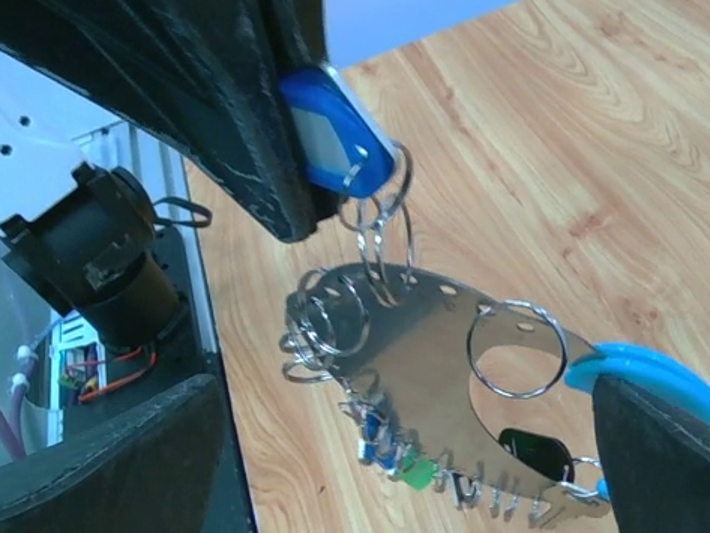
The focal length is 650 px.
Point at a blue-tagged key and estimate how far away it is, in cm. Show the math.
Pixel: (348, 146)
Endpoints: (322, 67), (362, 196)
Size in the image = √((362 - 322)² + (196 - 67)²) = 135 px
Actual size ≈ 2.3 cm
Depth = focal length × actual size / size in the image = 650 × 2.3 / 135 = 11.1 cm
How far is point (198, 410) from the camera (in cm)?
11.4
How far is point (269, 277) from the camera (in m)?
0.508
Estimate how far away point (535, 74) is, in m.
0.597
